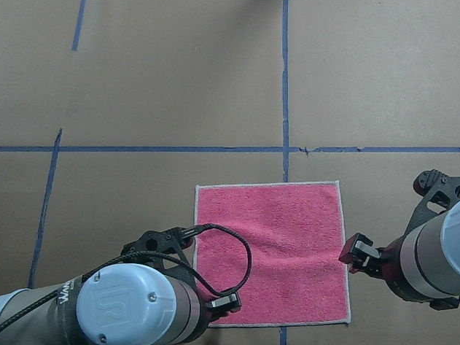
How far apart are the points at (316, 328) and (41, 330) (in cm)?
42.6
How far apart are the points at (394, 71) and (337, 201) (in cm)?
29.2
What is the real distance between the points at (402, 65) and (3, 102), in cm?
74.0
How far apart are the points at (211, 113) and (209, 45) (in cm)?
14.8
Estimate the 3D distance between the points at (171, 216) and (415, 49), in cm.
55.6
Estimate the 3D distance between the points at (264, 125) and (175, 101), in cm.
17.3
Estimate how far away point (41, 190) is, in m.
0.864
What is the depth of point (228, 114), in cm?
92.7
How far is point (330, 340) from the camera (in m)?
0.786
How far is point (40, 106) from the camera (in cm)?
93.0
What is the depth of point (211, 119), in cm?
92.4
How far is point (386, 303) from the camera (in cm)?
80.3
